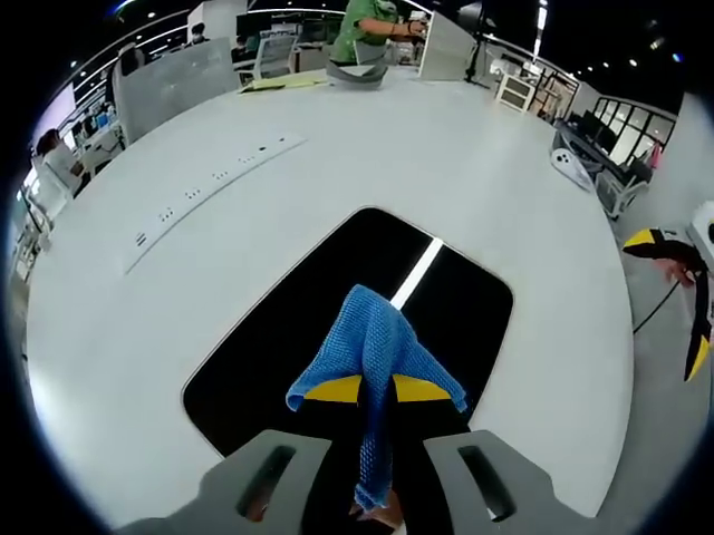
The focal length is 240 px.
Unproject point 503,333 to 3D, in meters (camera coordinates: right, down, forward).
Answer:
(0.103, 0.047, 0.156)

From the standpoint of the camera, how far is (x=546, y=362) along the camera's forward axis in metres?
0.153

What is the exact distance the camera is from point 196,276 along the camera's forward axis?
15.9 cm

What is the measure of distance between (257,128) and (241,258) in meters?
0.291

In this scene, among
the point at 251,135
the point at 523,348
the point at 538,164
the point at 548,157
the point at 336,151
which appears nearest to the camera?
the point at 523,348

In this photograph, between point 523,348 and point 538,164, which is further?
point 538,164

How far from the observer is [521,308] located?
18.0 centimetres

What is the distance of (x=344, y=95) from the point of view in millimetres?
453

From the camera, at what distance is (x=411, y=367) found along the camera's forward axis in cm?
11.7

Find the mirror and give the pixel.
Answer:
(335, 323)

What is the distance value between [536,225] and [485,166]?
0.128 meters

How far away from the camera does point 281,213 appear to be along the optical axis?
0.206m

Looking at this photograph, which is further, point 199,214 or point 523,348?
point 199,214

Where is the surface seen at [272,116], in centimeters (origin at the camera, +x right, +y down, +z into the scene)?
(-18.5, -30.1, 35.4)

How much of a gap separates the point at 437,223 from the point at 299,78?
2.452ft

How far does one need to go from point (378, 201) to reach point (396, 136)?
17.4cm

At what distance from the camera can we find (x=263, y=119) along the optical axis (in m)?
0.344

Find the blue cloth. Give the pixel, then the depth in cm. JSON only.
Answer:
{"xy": [374, 368], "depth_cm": 10.7}

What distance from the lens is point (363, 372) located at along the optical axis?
10.9 cm
